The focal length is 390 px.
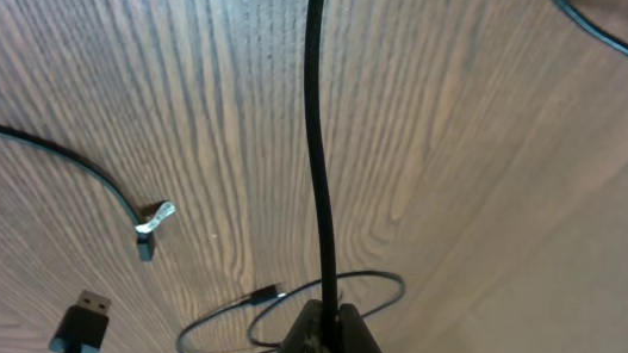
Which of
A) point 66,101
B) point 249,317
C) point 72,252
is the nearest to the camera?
point 66,101

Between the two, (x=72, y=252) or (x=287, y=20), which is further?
(x=72, y=252)

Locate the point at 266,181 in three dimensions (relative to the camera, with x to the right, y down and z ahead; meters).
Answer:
(-0.028, 0.003, 0.229)

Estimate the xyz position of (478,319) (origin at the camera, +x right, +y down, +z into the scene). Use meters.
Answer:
(0.292, 0.253, 0.667)

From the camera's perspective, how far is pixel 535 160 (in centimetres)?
30.8

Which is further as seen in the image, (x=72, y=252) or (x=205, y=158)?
(x=72, y=252)

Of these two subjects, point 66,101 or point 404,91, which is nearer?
point 66,101

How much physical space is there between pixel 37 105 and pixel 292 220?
16.0cm

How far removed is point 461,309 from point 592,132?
1.475ft

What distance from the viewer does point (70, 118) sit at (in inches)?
6.35

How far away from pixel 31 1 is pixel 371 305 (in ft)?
1.479

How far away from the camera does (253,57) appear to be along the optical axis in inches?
6.38

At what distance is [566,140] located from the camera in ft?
0.969

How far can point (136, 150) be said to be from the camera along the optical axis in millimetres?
184

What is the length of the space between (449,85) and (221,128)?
0.123 m

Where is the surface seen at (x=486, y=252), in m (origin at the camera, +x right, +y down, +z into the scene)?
(0.208, 0.091, 0.454)

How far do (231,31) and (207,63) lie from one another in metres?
0.017

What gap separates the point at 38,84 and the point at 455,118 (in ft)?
0.680

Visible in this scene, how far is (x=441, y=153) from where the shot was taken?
10.21 inches

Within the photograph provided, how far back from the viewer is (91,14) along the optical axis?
13.3cm

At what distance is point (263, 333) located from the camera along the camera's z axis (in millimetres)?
445

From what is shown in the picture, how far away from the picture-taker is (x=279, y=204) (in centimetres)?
25.1

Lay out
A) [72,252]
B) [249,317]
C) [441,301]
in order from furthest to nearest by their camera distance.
[441,301] > [249,317] > [72,252]
